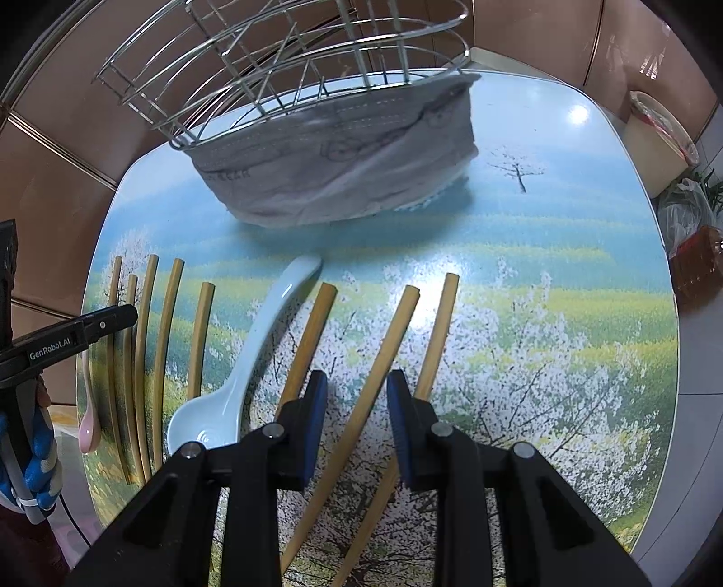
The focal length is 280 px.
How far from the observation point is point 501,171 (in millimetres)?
138

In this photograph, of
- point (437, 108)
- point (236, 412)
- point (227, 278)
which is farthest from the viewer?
point (227, 278)

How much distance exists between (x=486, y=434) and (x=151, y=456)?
24.5 centimetres

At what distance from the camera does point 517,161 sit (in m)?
0.14

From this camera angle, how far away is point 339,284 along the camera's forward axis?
146 mm

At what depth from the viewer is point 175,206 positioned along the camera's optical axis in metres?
0.20

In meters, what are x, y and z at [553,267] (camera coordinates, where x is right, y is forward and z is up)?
(0.104, 0.120, 0.020)

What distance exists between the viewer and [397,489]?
115 mm

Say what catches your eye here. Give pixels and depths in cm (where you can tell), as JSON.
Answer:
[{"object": "pale blue ceramic spoon", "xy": [253, 361], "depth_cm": 13.9}, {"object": "wire utensil rack", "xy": [289, 59]}, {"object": "grey cloth wrap", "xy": [335, 167], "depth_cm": 9.8}, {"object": "white bucket", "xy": [655, 149]}]

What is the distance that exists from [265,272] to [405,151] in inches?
4.21

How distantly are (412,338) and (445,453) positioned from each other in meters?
0.07

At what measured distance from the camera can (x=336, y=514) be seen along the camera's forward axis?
4.67 inches

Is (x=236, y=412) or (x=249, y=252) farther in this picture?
(x=249, y=252)

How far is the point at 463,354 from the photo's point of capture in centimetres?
12.3

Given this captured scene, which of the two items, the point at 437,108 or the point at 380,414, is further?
the point at 380,414

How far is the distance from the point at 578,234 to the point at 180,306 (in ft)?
0.87

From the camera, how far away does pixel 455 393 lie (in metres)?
0.12

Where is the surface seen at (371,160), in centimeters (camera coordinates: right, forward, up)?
(0.5, 9.5, 5.5)
